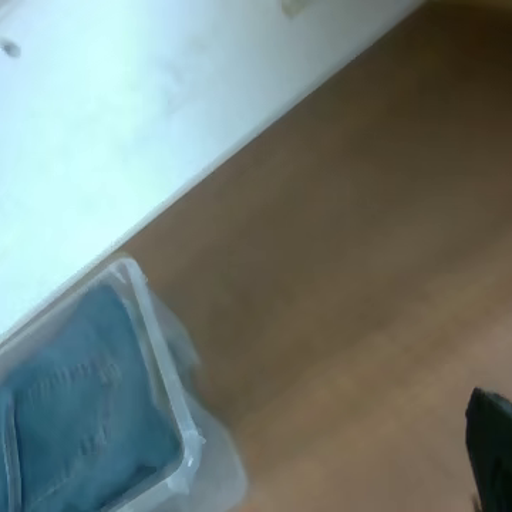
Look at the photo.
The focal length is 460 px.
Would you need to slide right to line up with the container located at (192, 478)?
No
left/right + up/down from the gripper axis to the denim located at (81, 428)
Left: 12.7cm, down: 27.4cm
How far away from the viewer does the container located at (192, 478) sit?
36.0cm
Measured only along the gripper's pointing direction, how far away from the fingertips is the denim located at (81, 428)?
26.8cm
